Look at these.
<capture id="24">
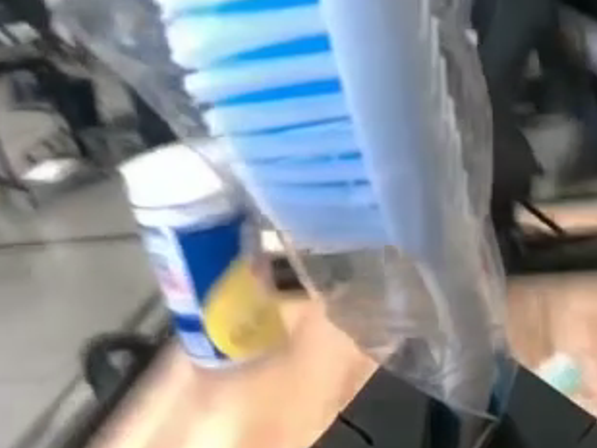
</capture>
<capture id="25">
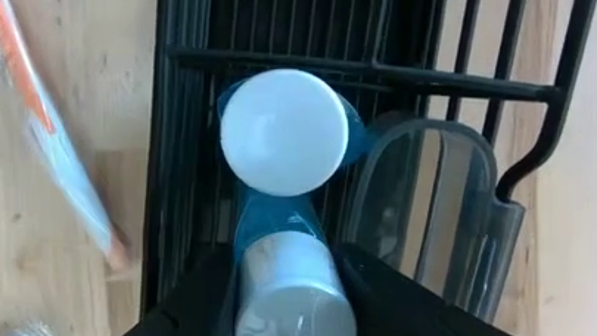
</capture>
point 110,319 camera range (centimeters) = 19.2
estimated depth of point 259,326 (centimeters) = 8.1
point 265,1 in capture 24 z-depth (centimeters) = 6.7
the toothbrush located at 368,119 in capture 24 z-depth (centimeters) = 7.1
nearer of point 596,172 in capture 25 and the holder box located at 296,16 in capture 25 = holder box located at 296,16 in capture 25
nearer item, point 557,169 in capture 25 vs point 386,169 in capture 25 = point 386,169 in capture 25
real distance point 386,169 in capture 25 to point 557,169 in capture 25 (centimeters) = 12.2
